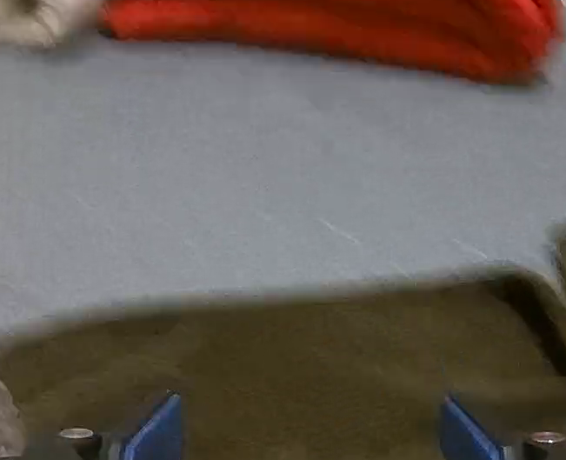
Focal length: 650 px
Find the depth of the surface at (81, 113). I need it in millimetres.

Somewhere near 619 millimeters.

Find the depth of the surface at (522, 199). I need it in millimetres.

Somewhere near 567 millimeters.

Find the depth of the surface at (136, 226). I need it in millimetres.

Somewhere near 483 millimeters.

Find the depth of the surface at (517, 296). I need it in millimetres.

Somewhere near 424 millimeters.

Find the depth of the surface at (325, 160). I need it in millimetres.

Somewhere near 585 millimeters.

Find the depth of the surface at (401, 250). I need it in millimetres.

Somewhere near 493 millimeters.

What's the range from the camera to the surface at (439, 270) in millimetres?

Maybe 476 millimeters.

